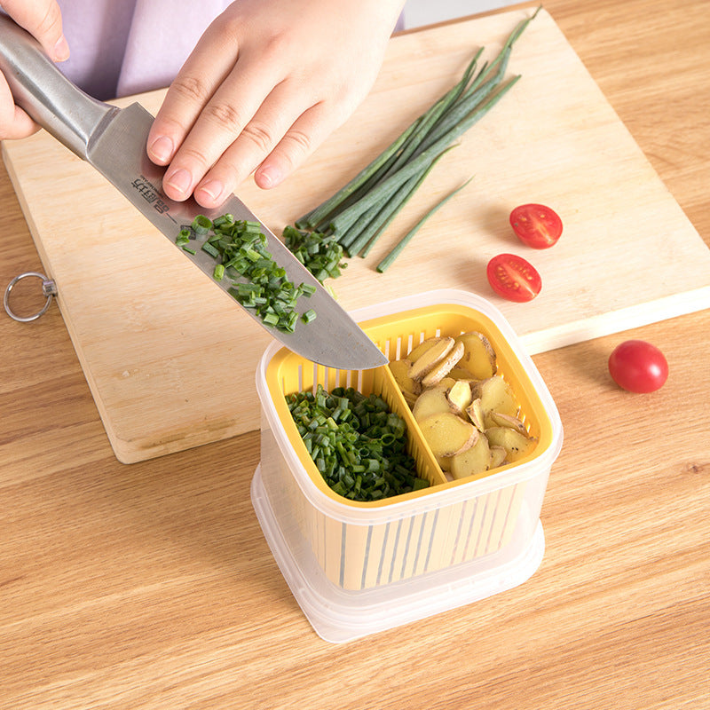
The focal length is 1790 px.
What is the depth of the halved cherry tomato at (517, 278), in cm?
97.6
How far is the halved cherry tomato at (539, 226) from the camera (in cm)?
99.7
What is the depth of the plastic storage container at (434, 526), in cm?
87.5
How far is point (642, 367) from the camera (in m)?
0.953
